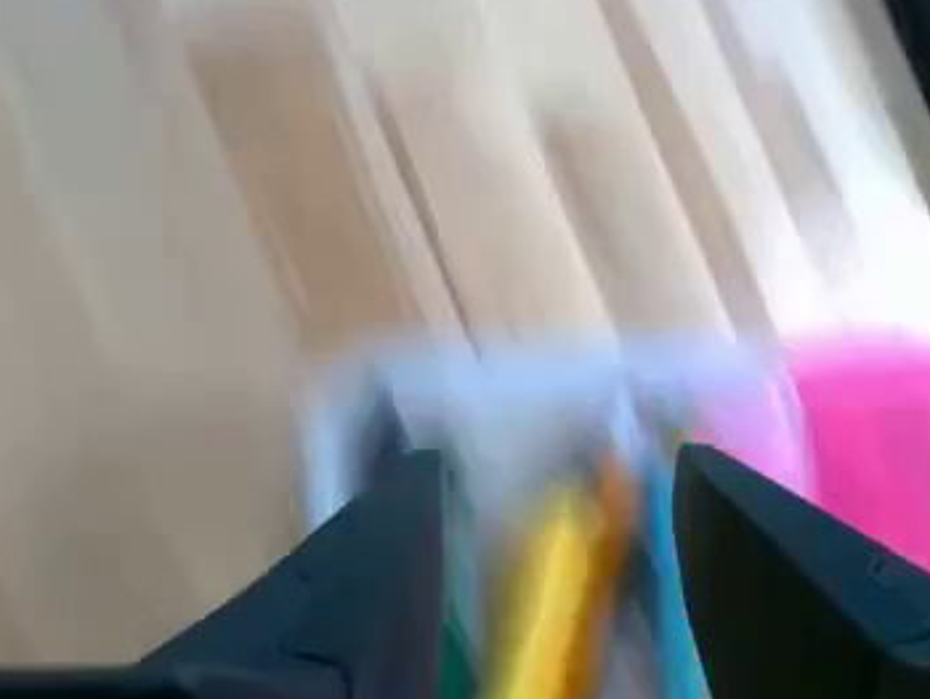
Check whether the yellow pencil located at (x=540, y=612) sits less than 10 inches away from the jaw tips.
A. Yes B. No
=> A
